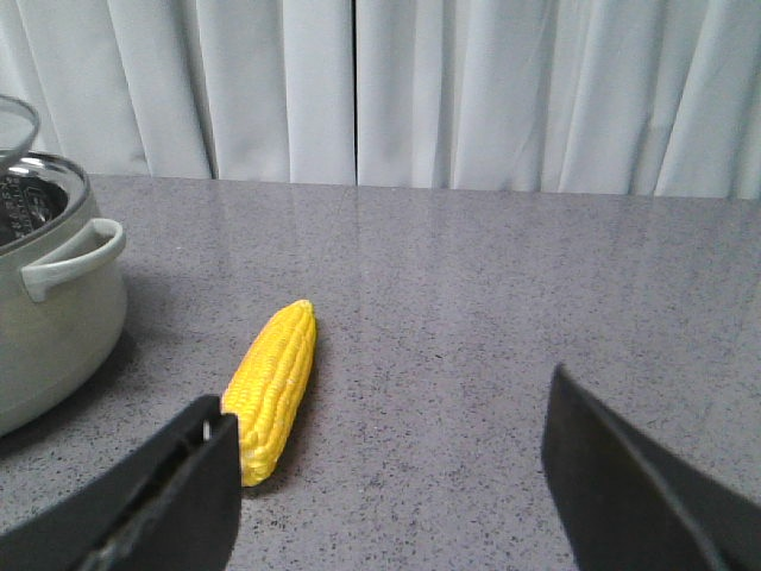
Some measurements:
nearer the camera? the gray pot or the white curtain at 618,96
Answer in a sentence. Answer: The gray pot is the nearer one.
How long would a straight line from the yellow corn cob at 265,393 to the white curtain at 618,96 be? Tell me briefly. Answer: approx 557 mm
